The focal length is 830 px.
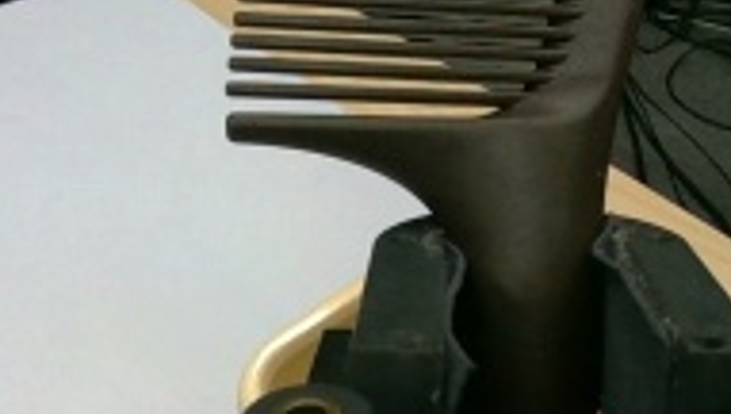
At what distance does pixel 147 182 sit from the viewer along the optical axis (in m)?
0.396

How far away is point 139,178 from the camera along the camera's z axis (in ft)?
1.302

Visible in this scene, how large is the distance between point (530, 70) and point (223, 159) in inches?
12.81

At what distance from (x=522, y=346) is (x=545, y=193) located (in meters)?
0.018

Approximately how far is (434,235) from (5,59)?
1.379 ft

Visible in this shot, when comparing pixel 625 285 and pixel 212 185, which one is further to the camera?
pixel 212 185

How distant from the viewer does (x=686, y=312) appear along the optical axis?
0.077 meters

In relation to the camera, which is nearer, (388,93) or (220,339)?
(388,93)

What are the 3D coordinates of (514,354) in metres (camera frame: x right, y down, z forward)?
(0.017, 0.017, 0.094)

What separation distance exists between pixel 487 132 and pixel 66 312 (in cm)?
28.1

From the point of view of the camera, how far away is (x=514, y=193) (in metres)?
0.094

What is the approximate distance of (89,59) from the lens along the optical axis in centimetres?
46.5

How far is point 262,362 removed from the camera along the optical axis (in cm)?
18.8

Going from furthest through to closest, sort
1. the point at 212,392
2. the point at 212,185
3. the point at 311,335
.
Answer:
1. the point at 212,185
2. the point at 212,392
3. the point at 311,335

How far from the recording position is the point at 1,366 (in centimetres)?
31.9

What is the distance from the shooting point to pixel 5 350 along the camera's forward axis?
324 millimetres

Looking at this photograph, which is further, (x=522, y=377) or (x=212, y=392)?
(x=212, y=392)

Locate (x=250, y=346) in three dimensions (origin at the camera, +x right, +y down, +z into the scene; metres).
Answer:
(-0.043, 0.054, 0.328)

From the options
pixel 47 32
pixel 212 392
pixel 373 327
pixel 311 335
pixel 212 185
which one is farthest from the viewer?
pixel 47 32

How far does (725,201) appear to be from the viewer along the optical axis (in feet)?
4.628

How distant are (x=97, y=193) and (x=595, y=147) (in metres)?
0.328

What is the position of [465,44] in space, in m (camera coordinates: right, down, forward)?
(0.012, -0.019, 0.097)
